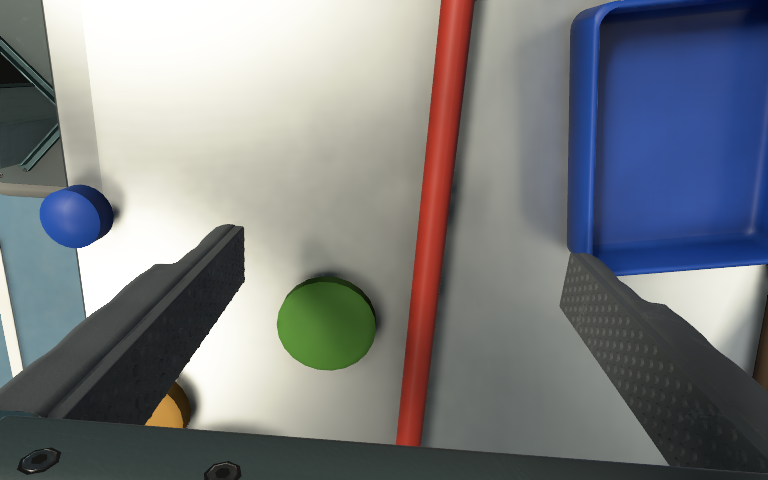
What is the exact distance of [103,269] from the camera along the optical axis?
0.26 m

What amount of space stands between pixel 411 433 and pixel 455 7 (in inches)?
8.07

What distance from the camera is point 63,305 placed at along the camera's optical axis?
1.22m

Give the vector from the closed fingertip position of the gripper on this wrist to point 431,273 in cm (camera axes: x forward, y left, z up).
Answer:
(3.3, -1.4, -0.5)

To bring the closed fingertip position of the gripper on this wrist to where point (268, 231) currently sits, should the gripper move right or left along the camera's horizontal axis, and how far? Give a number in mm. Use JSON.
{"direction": "left", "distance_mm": 65}

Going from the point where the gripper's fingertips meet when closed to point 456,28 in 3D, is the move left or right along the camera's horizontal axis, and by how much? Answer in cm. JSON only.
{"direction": "right", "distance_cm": 2.1}

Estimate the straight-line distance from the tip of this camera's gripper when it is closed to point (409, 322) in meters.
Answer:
0.06

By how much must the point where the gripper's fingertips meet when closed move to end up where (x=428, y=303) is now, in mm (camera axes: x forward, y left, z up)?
(38, -13, -19)

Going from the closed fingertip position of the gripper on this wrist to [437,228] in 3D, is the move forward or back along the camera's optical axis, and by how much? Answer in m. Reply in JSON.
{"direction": "forward", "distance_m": 0.026}

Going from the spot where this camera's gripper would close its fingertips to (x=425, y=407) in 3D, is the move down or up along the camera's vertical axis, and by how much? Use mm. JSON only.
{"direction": "down", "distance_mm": 77}

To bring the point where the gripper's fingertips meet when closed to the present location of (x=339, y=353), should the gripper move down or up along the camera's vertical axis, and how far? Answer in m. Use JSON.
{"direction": "down", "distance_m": 0.046}

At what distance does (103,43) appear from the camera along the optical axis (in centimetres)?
22.5

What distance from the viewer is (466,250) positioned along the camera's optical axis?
25.2 centimetres

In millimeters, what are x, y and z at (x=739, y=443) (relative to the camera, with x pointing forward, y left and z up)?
(104, -72, -41)

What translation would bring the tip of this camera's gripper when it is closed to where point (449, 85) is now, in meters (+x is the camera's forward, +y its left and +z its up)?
(0.006, -0.019, 0.075)

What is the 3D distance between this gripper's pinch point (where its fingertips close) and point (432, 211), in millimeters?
36

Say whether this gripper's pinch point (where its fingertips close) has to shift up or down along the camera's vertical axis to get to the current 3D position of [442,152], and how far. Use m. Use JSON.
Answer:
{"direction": "up", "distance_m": 0.049}

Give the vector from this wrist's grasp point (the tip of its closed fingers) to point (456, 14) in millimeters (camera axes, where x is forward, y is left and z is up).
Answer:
(-2, -20, 101)
